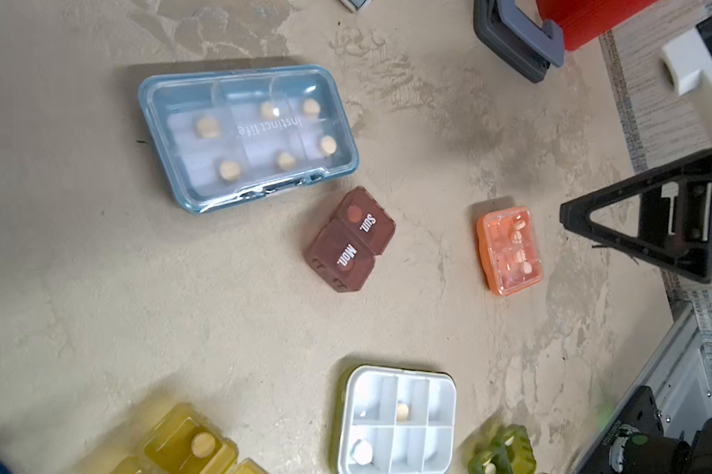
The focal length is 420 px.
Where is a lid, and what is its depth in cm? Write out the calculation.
Location: (252, 136)
Endpoints: (157, 150), (341, 101)
Size in the image = √((341 - 157)² + (150 - 101)²) = 190 px
True size ≈ 11.2 cm
Depth = focal length × true size / size in the image = 420 × 11.2 / 190 = 24.8 cm
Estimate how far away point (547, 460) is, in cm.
39.5
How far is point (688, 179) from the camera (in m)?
0.229
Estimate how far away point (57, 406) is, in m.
0.181
